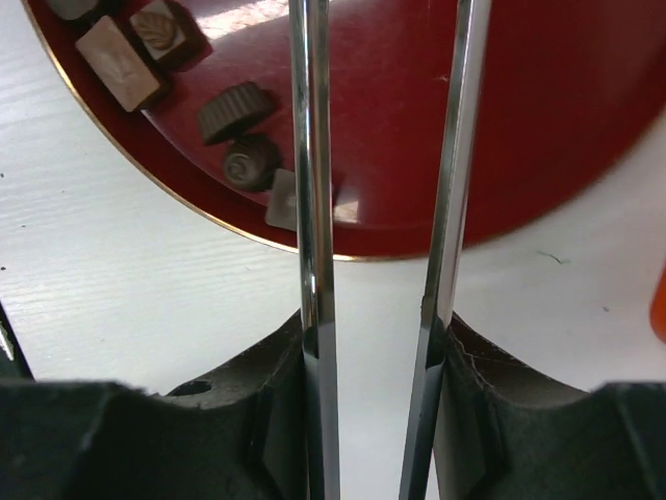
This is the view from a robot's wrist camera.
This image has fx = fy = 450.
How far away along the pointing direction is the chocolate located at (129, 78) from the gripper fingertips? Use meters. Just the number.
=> 0.106
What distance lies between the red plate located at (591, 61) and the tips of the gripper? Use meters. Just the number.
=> 0.150
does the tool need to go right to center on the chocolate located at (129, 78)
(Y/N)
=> N
